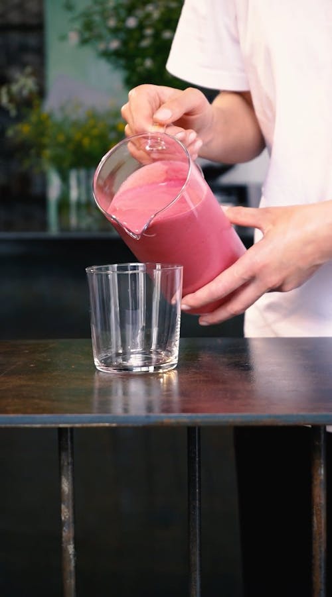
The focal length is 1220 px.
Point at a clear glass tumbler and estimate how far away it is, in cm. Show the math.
Location: (135, 316)
Opposite edges: (135, 263), (135, 372)
Size in pixels = 372 - 263 = 109 px
Actual size: about 8.8 cm
Distance from the camera = focal length * actual size / size in pixels = 1220 * 8.8 / 109 = 98.5 cm
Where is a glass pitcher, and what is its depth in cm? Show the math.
Location: (166, 209)
Opposite edges: (114, 146), (219, 303)
Size in pixels = sqrt((219 - 114)^2 + (303 - 146)^2) = 189 px
Actual size: about 15.9 cm
Distance from the camera = focal length * actual size / size in pixels = 1220 * 15.9 / 189 = 102.6 cm
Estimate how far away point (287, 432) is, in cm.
122.5
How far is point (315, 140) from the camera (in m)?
1.218
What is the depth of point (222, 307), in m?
1.066
